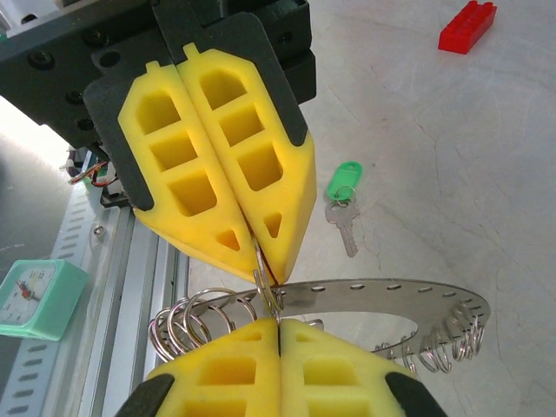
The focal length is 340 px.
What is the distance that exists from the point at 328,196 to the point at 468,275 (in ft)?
0.403

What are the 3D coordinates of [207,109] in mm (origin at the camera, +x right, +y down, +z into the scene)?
(-18, -27, 90)

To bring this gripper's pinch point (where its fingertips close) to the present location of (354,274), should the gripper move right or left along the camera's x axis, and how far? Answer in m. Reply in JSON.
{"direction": "right", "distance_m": 0.059}

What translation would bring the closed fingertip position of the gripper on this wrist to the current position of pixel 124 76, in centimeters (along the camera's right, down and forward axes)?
(-4.3, -7.2, 0.2)

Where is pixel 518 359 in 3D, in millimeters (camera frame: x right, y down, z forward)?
(145, 89, 201)

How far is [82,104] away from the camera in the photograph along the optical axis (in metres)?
0.112

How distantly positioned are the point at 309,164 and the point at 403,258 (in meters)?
0.189

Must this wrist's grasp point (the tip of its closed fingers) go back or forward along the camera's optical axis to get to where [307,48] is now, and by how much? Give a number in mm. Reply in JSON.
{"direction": "forward", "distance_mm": 44}

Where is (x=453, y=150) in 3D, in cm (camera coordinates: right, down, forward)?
(15.7, -5.2, 29.7)

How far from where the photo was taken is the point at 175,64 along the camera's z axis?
9.4 centimetres

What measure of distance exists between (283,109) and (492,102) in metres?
0.312

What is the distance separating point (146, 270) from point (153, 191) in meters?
0.236

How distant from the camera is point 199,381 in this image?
0.210 feet

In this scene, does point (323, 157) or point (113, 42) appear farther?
point (323, 157)

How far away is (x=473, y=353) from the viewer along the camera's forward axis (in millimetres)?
196

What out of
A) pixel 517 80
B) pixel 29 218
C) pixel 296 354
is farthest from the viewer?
pixel 29 218

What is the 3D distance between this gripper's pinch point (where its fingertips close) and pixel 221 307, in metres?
0.045

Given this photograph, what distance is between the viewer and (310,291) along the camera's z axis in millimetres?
123

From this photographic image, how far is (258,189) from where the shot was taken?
9.8 cm

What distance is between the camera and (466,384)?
20.0 cm

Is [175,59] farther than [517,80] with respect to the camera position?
No

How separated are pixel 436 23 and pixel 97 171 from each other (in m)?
0.435

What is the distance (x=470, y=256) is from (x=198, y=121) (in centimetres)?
22.7

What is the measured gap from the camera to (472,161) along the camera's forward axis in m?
0.286

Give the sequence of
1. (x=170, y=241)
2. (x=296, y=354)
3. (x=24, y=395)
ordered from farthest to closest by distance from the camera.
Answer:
(x=24, y=395) → (x=170, y=241) → (x=296, y=354)

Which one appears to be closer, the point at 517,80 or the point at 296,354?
the point at 296,354

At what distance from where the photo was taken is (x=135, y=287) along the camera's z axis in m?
0.295
